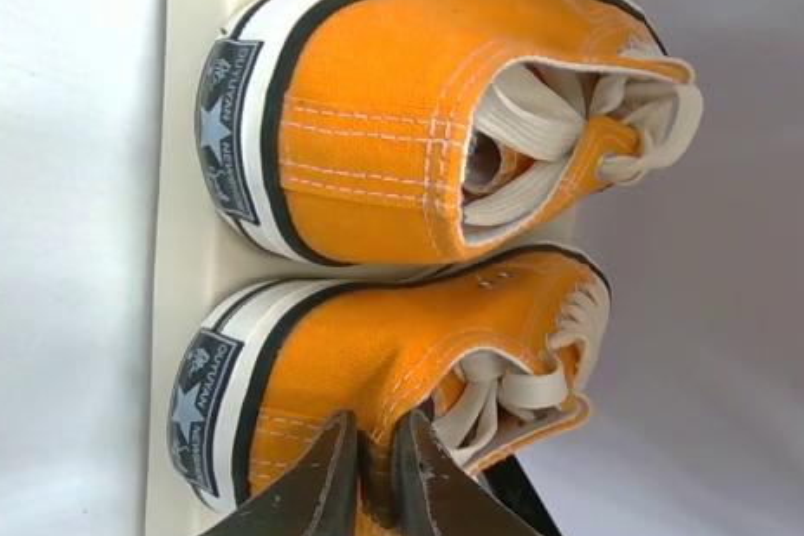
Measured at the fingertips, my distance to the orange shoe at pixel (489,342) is 1.6 in.
